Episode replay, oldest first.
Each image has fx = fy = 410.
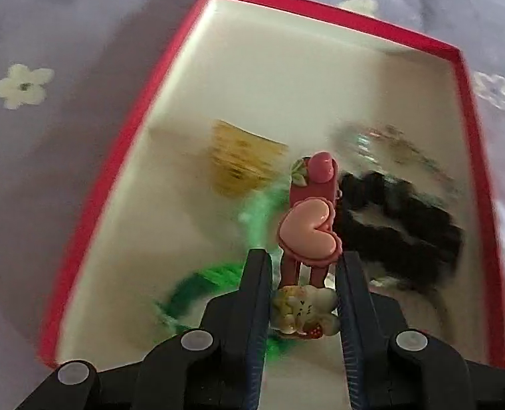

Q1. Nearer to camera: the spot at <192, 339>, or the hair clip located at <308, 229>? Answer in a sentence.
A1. In the comparison between the spot at <192, 339> and the hair clip located at <308, 229>, the closer to the camera is the spot at <192, 339>.

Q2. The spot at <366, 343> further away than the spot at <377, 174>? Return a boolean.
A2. false

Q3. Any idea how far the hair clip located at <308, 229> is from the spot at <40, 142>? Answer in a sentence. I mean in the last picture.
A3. The straight-line distance between the hair clip located at <308, 229> and the spot at <40, 142> is 184 mm.

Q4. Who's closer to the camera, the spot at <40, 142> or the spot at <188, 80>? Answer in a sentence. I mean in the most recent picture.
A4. From the camera's viewpoint, the closer of the spot at <40, 142> and the spot at <188, 80> is the spot at <40, 142>.

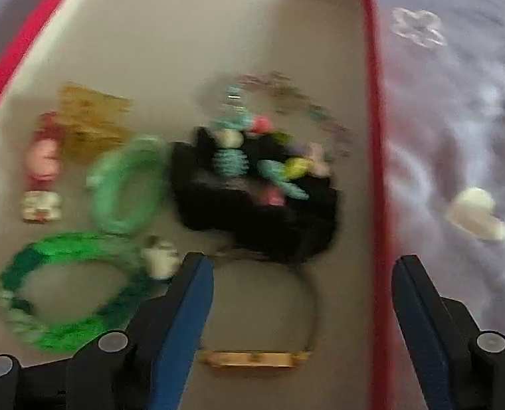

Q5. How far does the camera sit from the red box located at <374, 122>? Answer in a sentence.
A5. Seen from the camera, the red box located at <374, 122> lies at a depth of 206 mm.

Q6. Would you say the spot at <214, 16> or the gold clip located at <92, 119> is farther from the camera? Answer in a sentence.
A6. Checking the spot at <214, 16> against the gold clip located at <92, 119>, the farther from the camera turns out to be the spot at <214, 16>.

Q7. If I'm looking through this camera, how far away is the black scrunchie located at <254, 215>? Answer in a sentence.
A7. As far as I can tell, the black scrunchie located at <254, 215> is 176 mm from the camera.

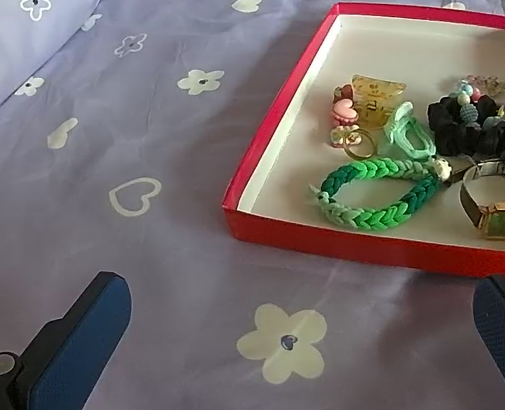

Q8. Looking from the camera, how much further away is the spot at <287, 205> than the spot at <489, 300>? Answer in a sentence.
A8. The spot at <287, 205> sits deeper in the scene than the spot at <489, 300>, by 160 mm.

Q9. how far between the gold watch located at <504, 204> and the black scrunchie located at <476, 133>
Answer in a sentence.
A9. Measured point to point, the gold watch located at <504, 204> and the black scrunchie located at <476, 133> are 69 mm apart.

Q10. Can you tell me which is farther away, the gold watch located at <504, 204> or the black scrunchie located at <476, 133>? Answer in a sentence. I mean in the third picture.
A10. Comparing how far the gold watch located at <504, 204> and the black scrunchie located at <476, 133> are from the camera, the farther is the black scrunchie.

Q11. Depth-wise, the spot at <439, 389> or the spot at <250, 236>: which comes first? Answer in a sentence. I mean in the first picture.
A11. Of the spot at <439, 389> and the spot at <250, 236>, the lower depth value goes to the spot at <439, 389>.

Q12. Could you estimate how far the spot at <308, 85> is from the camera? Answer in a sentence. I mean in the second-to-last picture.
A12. The distance between the camera and the spot at <308, 85> comes out to 236 mm.

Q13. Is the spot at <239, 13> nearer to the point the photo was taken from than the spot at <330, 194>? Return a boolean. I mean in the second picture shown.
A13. false

